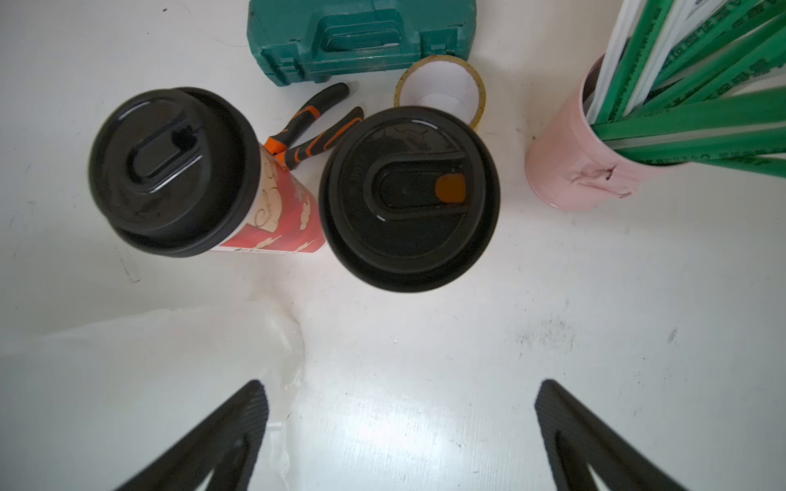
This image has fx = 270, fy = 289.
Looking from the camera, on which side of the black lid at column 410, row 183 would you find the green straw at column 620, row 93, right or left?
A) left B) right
B)
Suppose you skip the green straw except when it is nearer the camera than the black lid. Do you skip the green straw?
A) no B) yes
B)
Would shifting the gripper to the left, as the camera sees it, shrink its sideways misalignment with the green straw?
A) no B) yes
A)
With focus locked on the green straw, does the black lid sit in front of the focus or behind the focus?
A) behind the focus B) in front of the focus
B)
